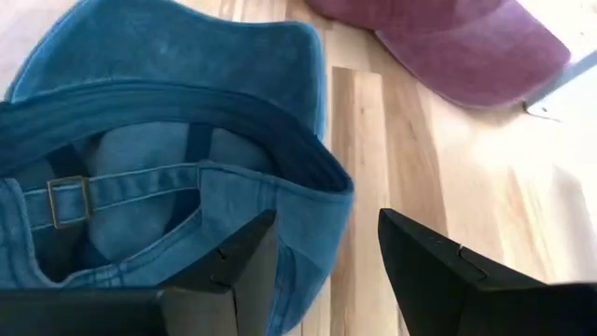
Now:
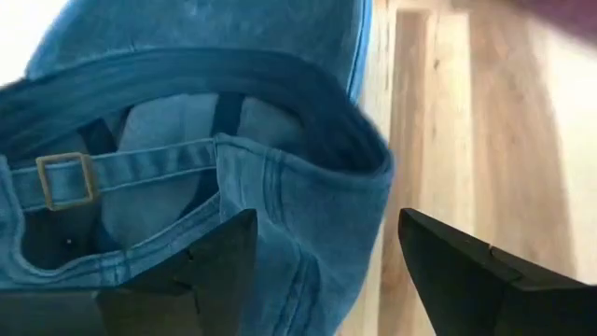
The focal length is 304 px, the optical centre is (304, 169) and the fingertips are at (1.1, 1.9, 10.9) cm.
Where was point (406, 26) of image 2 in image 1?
[339, 80]
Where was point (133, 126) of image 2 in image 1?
[111, 150]
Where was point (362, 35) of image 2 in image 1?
[321, 92]
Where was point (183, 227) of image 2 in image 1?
[170, 240]
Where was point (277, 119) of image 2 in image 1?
[245, 148]
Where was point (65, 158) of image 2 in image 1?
[71, 180]
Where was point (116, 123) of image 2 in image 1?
[84, 147]
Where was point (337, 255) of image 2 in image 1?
[315, 251]
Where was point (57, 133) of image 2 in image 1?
[34, 155]
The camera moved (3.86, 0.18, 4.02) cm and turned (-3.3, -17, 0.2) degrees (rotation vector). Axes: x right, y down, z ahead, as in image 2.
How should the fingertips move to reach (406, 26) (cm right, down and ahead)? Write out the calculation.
Same point in image 1: (339, 80)
Lens distortion: small
With the camera's turn undone = (339, 80) rotated by (3.3, 17, -0.2) degrees = (438, 52)
Disparity in x = 438 - 406 = 32 px
Pixels from centre = 438 - 304 = 134 px
Depth = (focal length · move right - pixels from centre · move ahead) / disparity = (304 · 3.86 - 134 · 4.02) / 32 = (1173.44 - 538.68) / 32 = 634.76 / 32 = 19.8 cm
Right of the camera = (x - centre x) · depth / focal length = (406 - 304) · 19.8 / 304 = 6.6 cm
Down from the camera = (y - centre y) · depth / focal length = (26 - 169) · 19.8 / 304 = -9.3 cm
From the fingertips = (right, down, depth) - fingertips = (6.6, -9.3, 19.8) - (1.1, 1.9, 10.9) = (5.5, -11.2, 8.9) cm
Would the fingertips close on that exact spot? no
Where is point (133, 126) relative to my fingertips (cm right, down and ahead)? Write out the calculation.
Same point in image 1: (111, 150)
Lens distortion: small
With the camera's turn undone = (111, 150) rotated by (3.3, 17, -0.2) degrees = (220, 136)
Disparity in x = 220 - 133 = 87 px
Pixels from centre = 220 - 304 = -84 px
Depth = (focal length · move right - pixels from centre · move ahead) / disparity = (304 · 3.86 - (-84) · 4.02) / 87 = (1173.44 - (-337.68)) / 87 = 1511.12 / 87 = 17.4 cm
Right of the camera = (x - centre x) · depth / focal length = (133 - 304) · 17.4 / 304 = -9.8 cm
Down from the camera = (y - centre y) · depth / focal length = (126 - 169) · 17.4 / 304 = -2.5 cm
From the fingertips = (right, down, depth) - fingertips = (-9.8, -2.5, 17.4) - (1.1, 1.9, 10.9) = (-10.9, -4.4, 6.5) cm
Would the fingertips close on that exact spot? no
